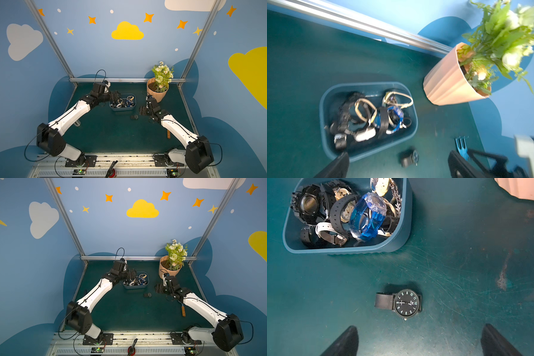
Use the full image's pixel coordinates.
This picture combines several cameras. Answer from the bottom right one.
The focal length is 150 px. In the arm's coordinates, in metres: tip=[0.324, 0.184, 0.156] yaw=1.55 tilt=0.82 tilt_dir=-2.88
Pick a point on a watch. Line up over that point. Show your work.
Watch: pixel (403, 303)
Going straight down, the gripper lands at: (443, 318)
Error right in the picture ≈ -0.057 m
Error up in the picture ≈ 0.020 m
Picture right, in the arm's axes = (cos(yaw), sin(yaw)) = (cos(1.55), sin(1.55)) = (0.021, 1.000)
Picture up, in the arm's axes = (-sin(yaw), cos(yaw)) = (-1.000, 0.021)
Move = error right × picture right + error up × picture up = -0.057 × (0.021, 1.000) + 0.020 × (-1.000, 0.021) = (-0.021, -0.057) m
Goal = tip + move = (0.324, 0.184) + (-0.021, -0.057) = (0.303, 0.127) m
Distance to move = √((-0.021)² + (-0.057)²) = 0.061 m
Lined up already (within 0.02 m)? 0.061 ≥ 0.02, so no
